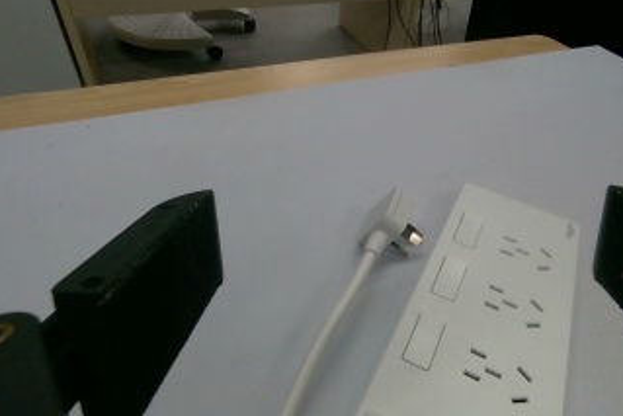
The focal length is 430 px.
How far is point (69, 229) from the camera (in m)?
0.267
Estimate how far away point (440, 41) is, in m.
1.759
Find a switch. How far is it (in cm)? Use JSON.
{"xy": [422, 346], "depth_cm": 20.9}
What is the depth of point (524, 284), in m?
0.247
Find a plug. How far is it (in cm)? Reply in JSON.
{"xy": [387, 227], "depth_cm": 26.2}
